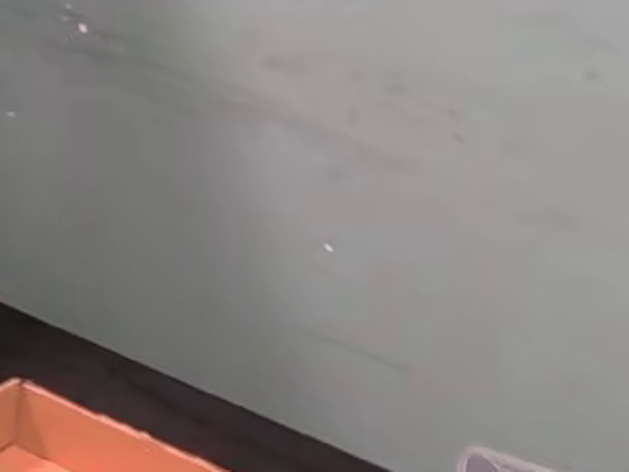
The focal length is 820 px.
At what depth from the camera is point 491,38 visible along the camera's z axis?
70.4 cm

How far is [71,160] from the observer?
2.905ft

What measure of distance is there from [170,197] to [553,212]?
377mm

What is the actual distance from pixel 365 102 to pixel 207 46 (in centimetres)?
16.8

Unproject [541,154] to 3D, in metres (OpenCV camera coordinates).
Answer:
(0.187, -0.067, 0.705)

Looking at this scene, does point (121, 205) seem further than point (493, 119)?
Yes

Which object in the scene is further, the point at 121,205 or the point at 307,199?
the point at 121,205

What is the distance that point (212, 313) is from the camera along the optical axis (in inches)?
33.58

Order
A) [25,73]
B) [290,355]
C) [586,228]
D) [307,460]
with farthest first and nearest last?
[25,73] → [290,355] → [586,228] → [307,460]

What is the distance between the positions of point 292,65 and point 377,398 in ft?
1.082

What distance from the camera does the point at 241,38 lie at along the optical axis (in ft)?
2.578

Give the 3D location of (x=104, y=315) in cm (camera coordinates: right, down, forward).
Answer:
(-24.0, 9.1, 90.9)

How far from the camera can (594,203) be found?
696mm

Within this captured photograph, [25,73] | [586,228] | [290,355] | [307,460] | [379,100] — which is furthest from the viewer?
[25,73]

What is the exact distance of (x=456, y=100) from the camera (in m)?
0.724

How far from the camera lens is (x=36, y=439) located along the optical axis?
425 mm

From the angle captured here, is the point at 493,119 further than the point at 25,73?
No

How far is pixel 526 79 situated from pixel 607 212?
12.7 cm

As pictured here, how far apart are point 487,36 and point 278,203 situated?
0.797ft

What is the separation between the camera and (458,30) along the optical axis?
0.713 metres

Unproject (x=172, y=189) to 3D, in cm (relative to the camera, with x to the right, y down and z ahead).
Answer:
(-14.8, -4.8, 84.4)

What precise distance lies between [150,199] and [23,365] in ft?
1.184

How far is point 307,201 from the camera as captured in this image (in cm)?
79.0
